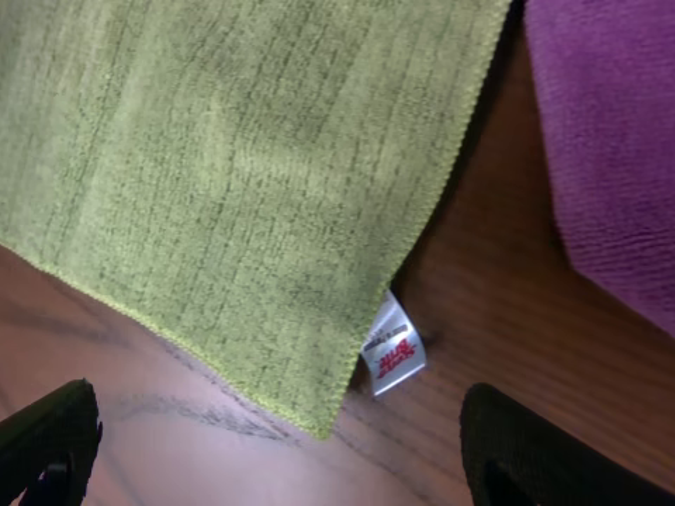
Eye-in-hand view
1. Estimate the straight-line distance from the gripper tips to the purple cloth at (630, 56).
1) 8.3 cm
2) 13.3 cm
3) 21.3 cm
2) 13.3 cm
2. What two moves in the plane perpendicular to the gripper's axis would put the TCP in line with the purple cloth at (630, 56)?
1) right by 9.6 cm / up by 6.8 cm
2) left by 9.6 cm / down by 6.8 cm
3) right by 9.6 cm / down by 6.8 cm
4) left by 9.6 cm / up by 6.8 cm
1) right by 9.6 cm / up by 6.8 cm
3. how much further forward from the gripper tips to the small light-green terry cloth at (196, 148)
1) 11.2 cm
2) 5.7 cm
1) 11.2 cm
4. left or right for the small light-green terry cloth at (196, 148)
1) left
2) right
1) left
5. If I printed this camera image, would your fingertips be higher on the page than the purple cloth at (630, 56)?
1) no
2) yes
1) no
